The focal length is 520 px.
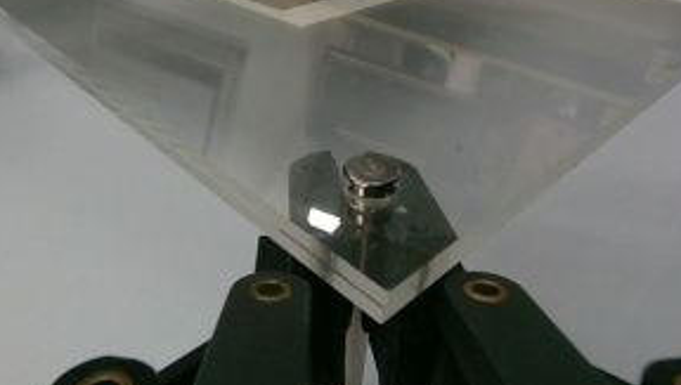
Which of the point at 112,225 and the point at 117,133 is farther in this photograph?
the point at 117,133

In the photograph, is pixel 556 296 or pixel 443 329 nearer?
pixel 443 329

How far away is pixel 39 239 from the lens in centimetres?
18.7

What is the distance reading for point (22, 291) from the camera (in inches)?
6.80

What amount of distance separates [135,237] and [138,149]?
4.7 centimetres

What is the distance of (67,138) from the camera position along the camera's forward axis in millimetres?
226

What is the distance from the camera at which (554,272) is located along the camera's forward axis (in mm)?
152

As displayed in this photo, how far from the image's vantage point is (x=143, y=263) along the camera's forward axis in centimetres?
17.4

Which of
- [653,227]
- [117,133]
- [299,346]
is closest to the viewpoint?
[299,346]

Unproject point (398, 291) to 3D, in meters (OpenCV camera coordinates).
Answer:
(0.008, 0.013, 0.070)

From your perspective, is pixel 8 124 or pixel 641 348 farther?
pixel 8 124

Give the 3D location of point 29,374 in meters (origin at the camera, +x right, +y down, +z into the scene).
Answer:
(-0.095, 0.056, 0.152)

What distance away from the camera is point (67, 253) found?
181 mm

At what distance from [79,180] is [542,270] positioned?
6.94 inches

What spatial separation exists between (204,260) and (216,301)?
1.7 cm

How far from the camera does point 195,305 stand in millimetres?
160

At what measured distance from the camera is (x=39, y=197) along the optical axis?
20.3 cm

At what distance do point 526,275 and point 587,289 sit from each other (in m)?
0.016

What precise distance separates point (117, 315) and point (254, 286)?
11.0 centimetres

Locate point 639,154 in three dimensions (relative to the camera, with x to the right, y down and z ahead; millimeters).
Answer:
(97, -12, 173)

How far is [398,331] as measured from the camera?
0.078 meters

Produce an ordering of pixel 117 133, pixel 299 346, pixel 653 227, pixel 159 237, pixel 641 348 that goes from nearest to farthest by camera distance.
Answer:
pixel 299 346 → pixel 641 348 → pixel 653 227 → pixel 159 237 → pixel 117 133

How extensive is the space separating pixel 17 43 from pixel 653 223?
1.109 feet
